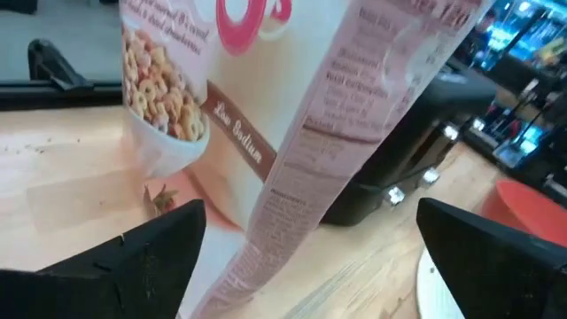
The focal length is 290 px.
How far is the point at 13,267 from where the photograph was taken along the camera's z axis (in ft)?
0.577

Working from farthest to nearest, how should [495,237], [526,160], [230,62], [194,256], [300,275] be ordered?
[526,160] → [300,275] → [230,62] → [194,256] → [495,237]

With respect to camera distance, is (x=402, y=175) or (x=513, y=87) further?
(x=513, y=87)

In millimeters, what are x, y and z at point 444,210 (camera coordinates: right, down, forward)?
(51, 15, 92)

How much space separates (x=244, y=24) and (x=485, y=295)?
125 mm

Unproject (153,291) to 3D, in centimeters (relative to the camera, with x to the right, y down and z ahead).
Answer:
(-3.4, 3.3, 7.2)

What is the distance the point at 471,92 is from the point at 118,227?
332mm

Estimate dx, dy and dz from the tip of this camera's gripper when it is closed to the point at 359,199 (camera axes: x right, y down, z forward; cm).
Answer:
(6.1, 1.7, 17.0)

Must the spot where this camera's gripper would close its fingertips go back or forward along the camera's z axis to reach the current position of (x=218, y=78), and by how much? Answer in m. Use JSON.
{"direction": "forward", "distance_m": 0.029}

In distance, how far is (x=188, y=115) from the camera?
0.159 m

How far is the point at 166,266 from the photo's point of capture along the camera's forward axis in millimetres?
78

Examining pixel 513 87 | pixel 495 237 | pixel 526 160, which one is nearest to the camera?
pixel 495 237

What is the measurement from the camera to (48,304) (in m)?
0.044

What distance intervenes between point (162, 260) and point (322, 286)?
201 millimetres

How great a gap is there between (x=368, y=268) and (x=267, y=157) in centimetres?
21.2

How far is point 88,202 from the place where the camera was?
0.224 metres

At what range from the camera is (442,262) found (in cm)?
9.2

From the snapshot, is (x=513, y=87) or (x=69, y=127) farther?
(x=513, y=87)

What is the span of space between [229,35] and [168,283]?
0.103 metres

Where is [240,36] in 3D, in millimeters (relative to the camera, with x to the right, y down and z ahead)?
(-20, -54, 123)

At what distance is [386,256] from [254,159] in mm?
235

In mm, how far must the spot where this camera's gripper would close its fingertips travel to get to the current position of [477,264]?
53

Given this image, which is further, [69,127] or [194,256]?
[69,127]

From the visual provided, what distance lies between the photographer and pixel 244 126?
13.1 cm

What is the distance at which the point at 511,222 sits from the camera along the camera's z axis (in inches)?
12.77

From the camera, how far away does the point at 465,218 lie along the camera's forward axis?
84mm

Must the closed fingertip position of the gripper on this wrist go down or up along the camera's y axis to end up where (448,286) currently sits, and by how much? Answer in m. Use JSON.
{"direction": "down", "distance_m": 0.020}
